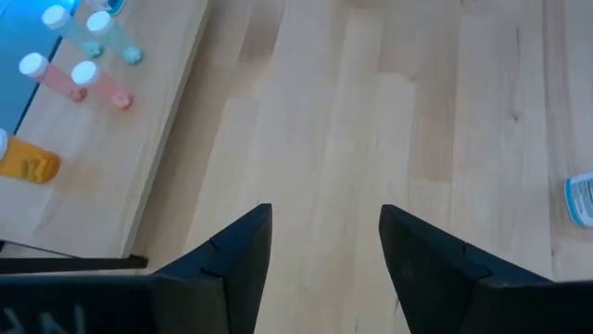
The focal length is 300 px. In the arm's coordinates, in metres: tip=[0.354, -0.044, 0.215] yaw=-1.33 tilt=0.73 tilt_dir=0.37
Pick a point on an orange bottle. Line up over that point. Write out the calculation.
Orange bottle: at (30, 163)
Going straight down, the gripper lands at: (333, 265)
Offset right in the image ≈ -0.323 m
Offset up in the image ≈ 0.103 m
Image right, in the arm's axes = (cos(yaw), sin(yaw)) = (cos(-1.33), sin(-1.33)) = (0.238, -0.971)
Image up, in the arm's axes = (-sin(yaw), cos(yaw)) = (0.971, 0.238)
Move = offset right * image right + offset up * image up = -0.323 * (0.238, -0.971) + 0.103 * (0.971, 0.238) = (0.023, 0.338) m
Target = tip + move = (0.354, -0.044) + (0.023, 0.338) = (0.377, 0.294) m
Distance to move = sqrt(0.023^2 + 0.338^2) = 0.339 m
Lined up to begin with (within 0.02 m)? 0.339 >= 0.02, so no
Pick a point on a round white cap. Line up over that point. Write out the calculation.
Round white cap: at (33, 63)
Going straight down, the gripper lands at: (333, 265)
Offset right in the image ≈ -0.306 m
Offset up in the image ≈ 0.200 m
Image right, in the arm's axes = (cos(yaw), sin(yaw)) = (cos(-1.33), sin(-1.33)) = (0.238, -0.971)
Image up, in the arm's axes = (-sin(yaw), cos(yaw)) = (0.971, 0.238)
Move = offset right * image right + offset up * image up = -0.306 * (0.238, -0.971) + 0.200 * (0.971, 0.238) = (0.121, 0.345) m
Target = tip + move = (0.354, -0.044) + (0.121, 0.345) = (0.475, 0.301) m
Distance to move = sqrt(0.121^2 + 0.345^2) = 0.366 m
Lined up to begin with (within 0.02 m)? 0.366 >= 0.02, so no
